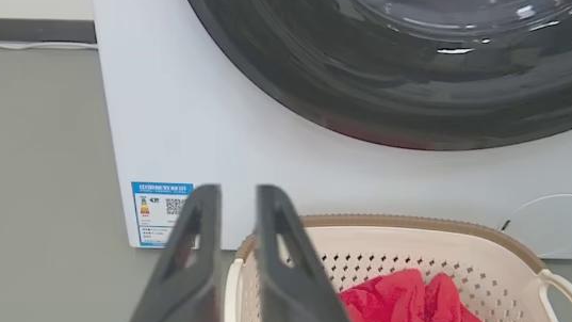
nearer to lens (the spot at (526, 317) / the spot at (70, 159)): The spot at (526, 317)
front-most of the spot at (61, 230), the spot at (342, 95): The spot at (342, 95)
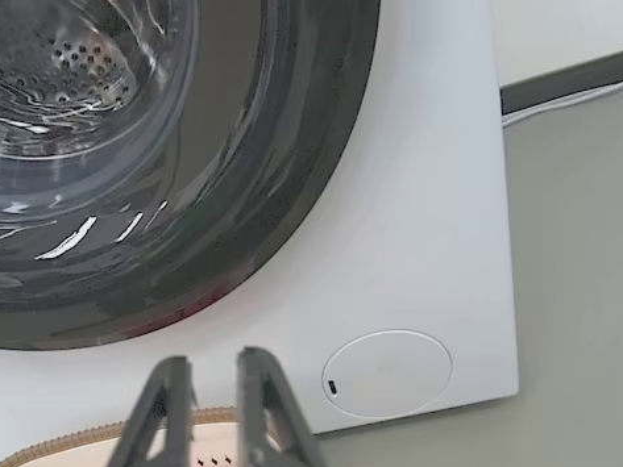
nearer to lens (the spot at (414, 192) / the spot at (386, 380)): The spot at (414, 192)
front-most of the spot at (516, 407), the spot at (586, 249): The spot at (516, 407)
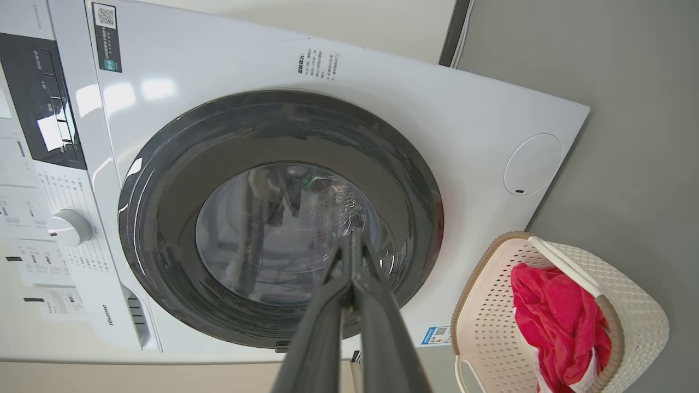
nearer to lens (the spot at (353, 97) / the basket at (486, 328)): The spot at (353, 97)
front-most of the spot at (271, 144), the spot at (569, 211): The spot at (271, 144)
